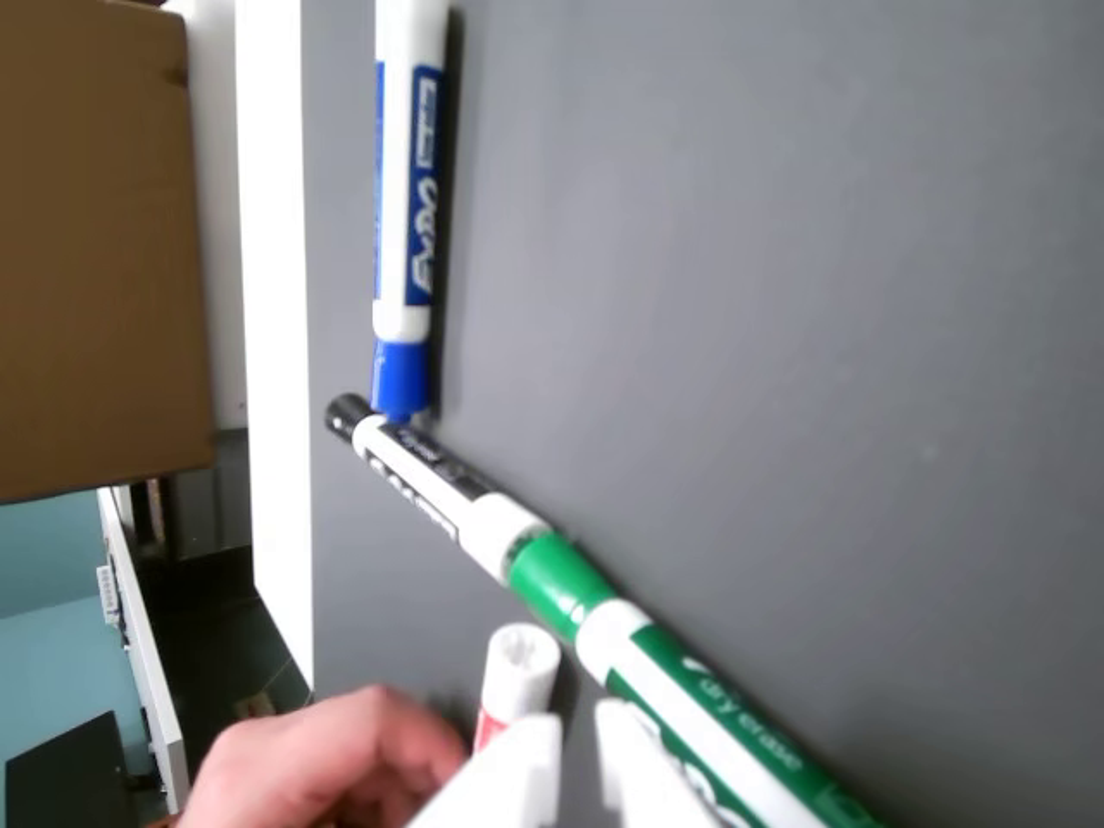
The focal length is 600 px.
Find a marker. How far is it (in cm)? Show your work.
Location: (401, 323)
Opposite edges: (377, 210), (437, 211)
Span in pixels = √((437 − 377)² + (211 − 210)²) = 60 px
Actual span ≈ 1.7 cm
Depth = focal length × actual span ÷ span in pixels = 600 × 1.7 ÷ 60 = 17.0 cm
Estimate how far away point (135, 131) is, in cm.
47.2
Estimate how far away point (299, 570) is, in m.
0.35
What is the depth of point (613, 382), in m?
0.13
